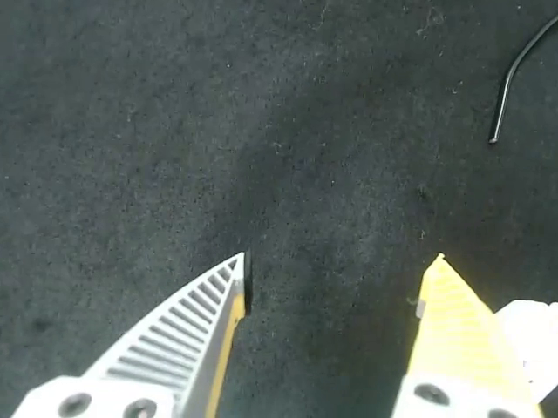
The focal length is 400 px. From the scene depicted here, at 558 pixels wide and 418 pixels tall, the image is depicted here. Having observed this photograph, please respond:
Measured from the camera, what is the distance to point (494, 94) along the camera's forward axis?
0.638 feet

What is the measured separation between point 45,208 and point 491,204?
202mm

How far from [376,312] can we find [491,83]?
125mm

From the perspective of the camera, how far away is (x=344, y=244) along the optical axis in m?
0.179

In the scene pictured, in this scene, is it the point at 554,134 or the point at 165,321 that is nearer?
the point at 165,321

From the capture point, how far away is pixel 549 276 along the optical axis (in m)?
0.183

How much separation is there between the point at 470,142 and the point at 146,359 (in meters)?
0.172

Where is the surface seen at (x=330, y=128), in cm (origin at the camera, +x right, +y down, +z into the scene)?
(2.9, -3.5, 18.7)

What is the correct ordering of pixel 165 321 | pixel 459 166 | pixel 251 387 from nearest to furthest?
pixel 165 321
pixel 251 387
pixel 459 166

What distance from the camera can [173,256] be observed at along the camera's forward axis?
17.5 cm

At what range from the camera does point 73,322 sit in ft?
0.553

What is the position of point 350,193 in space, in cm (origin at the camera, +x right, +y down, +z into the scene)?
(3.7, -0.4, 18.3)

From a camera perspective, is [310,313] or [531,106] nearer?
[310,313]

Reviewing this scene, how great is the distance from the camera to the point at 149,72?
0.187 meters

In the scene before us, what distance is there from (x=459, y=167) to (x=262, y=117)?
96mm

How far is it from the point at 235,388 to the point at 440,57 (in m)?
0.181

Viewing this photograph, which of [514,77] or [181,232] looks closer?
[181,232]

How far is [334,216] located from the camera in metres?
0.181

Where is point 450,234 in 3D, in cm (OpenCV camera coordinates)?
(8.3, 1.4, 18.3)

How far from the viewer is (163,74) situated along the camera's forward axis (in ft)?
0.614

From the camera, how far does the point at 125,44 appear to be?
189mm

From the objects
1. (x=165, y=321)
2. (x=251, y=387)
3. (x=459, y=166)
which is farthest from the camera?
(x=459, y=166)

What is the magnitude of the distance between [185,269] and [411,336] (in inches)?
4.07
